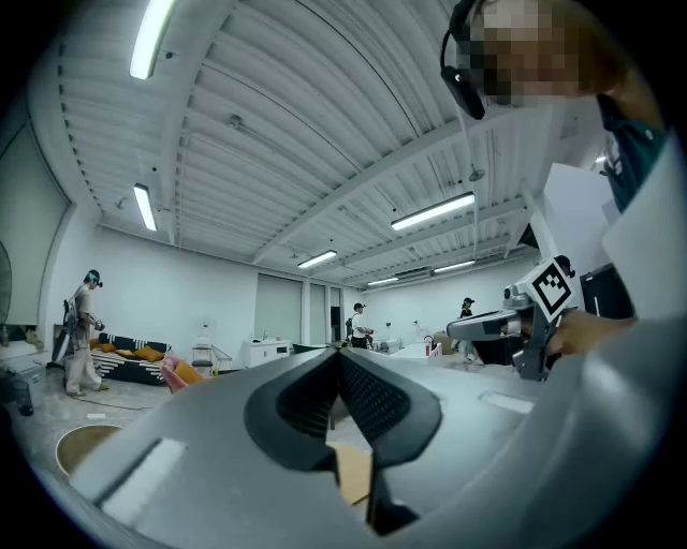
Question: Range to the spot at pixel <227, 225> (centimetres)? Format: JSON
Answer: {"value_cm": 253.8}

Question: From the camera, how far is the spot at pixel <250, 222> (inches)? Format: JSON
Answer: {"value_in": 100.1}

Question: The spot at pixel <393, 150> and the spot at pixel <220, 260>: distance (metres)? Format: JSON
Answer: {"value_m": 4.193}

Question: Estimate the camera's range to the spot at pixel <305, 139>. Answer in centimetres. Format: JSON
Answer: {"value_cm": 131.3}

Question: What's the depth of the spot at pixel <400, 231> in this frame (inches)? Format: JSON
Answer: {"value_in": 121.7}

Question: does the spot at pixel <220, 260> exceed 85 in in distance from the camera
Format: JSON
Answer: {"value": true}

